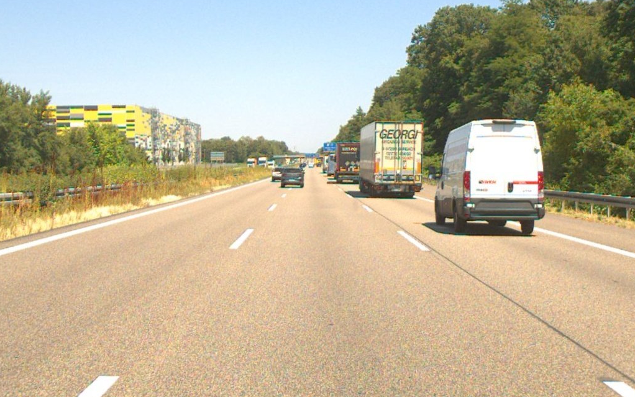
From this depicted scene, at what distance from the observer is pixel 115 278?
14.3 metres

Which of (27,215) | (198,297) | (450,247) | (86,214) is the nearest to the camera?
(198,297)

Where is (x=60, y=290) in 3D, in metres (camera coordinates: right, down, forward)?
(-3.26, 1.11, 12.84)

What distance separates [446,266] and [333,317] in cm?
610

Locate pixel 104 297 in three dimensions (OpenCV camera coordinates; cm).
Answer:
(-258, 115, 1228)

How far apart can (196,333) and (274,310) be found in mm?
1854

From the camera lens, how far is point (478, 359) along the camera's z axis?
8311mm

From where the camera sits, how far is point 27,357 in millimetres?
8345

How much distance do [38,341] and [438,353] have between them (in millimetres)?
3567

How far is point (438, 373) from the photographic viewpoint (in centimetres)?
782

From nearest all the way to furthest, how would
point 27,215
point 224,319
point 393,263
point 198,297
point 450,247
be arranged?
point 224,319 → point 198,297 → point 393,263 → point 450,247 → point 27,215

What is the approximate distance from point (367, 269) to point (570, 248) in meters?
5.91

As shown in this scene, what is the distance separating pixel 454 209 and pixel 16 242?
10.8 metres

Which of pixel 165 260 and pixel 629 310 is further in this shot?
pixel 165 260

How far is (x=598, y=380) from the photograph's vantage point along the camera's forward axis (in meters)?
7.51

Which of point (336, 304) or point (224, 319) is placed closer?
point (224, 319)

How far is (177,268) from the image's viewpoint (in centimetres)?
1588

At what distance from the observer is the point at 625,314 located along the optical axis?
432 inches

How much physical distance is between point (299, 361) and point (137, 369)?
130 cm

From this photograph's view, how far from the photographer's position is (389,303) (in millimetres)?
11814

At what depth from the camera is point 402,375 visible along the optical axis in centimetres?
770

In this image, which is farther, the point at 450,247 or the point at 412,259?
the point at 450,247

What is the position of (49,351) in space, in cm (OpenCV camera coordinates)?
(-229, 124, 865)
